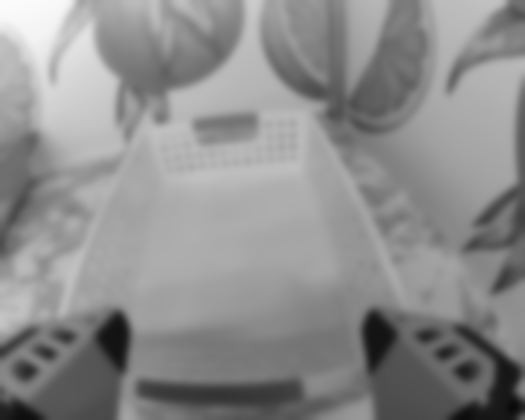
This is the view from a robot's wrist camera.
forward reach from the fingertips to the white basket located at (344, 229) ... 4.8 inches
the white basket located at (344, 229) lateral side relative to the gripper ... Right
